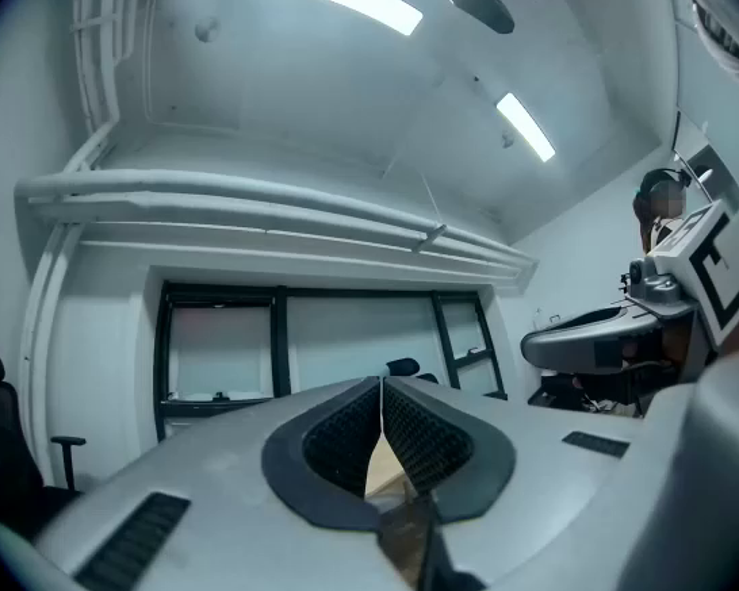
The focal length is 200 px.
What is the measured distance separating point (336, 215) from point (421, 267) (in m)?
1.061

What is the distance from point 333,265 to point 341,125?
4.489 ft

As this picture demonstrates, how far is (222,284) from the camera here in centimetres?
134.1

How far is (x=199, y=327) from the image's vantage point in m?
1.215

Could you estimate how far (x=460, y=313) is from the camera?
8.096ft

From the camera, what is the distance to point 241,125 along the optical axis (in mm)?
1312

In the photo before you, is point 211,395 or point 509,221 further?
point 509,221

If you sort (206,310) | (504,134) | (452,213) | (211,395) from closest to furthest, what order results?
(211,395)
(206,310)
(504,134)
(452,213)

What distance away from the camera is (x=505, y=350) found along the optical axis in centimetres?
230.7

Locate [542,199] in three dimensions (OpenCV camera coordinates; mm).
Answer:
(2764, -1492, 2449)

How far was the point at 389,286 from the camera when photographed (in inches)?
75.63

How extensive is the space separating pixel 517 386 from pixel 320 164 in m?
3.369

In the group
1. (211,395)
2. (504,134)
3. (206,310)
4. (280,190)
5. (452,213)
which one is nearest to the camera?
(280,190)

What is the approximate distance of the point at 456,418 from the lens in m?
0.065

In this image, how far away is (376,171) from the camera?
202.4 cm

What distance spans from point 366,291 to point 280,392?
3.645 feet

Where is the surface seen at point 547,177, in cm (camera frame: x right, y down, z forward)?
(280.9, -180.7, 226.7)

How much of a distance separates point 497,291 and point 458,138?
6.577 ft

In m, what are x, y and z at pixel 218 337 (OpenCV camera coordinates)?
(-1.066, 0.313, 1.265)

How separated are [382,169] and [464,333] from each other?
7.212 feet

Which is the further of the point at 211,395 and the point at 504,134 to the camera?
the point at 504,134

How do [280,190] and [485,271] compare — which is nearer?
[280,190]

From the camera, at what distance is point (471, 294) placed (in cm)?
262.5
